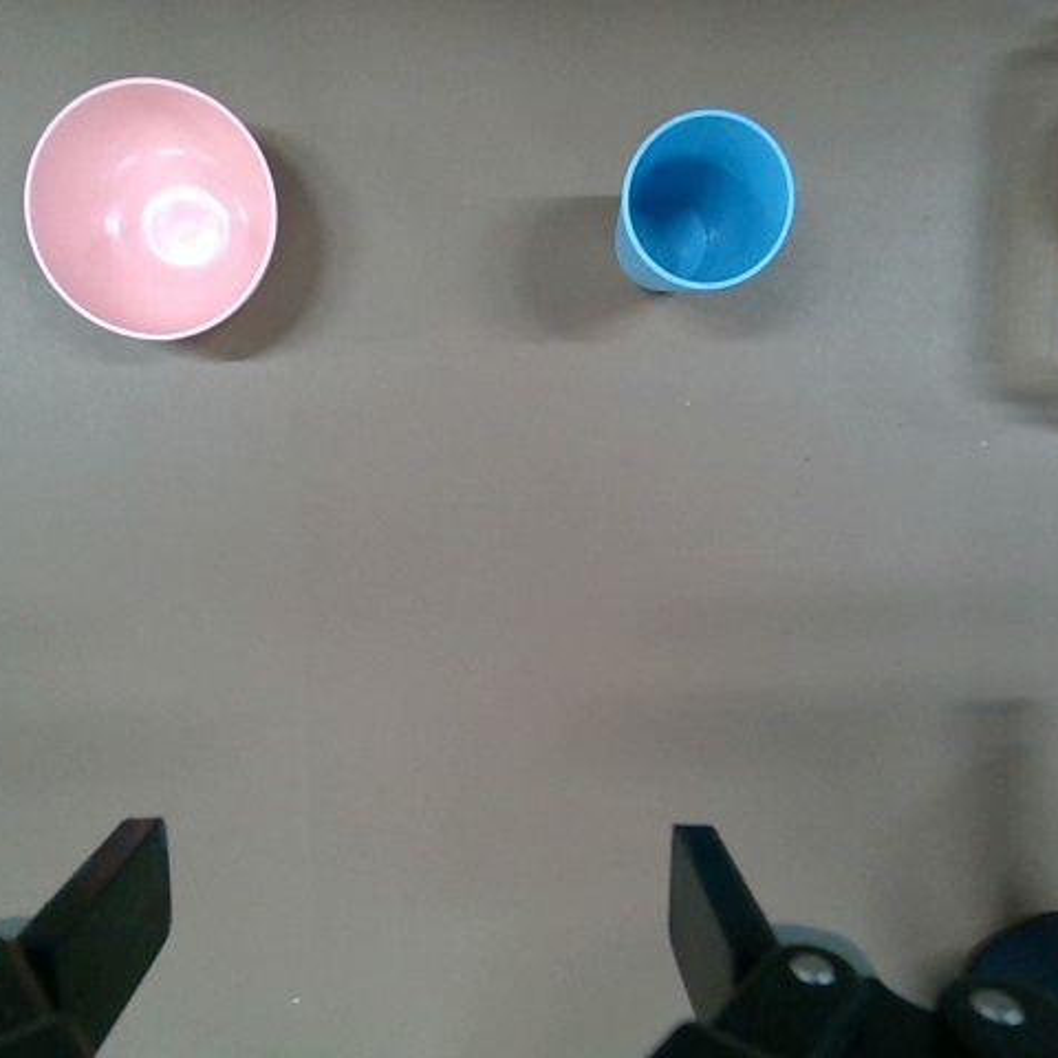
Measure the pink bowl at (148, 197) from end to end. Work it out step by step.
True size ~ 13.5 cm
Edges: (63, 297), (237, 122)
Apparent size = sqrt((237 - 63)**2 + (297 - 122)**2) = 247 px
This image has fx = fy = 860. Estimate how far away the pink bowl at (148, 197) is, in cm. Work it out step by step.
Distance = focal length * true size / apparent size = 860 * 13.5 / 247 = 47.0 cm
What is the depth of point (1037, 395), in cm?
52.5
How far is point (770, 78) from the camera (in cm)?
49.8
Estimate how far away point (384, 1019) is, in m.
0.579
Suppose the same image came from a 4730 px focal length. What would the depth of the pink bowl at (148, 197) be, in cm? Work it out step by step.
Distance = focal length * true size / apparent size = 4730 * 13.5 / 247 = 258.5 cm
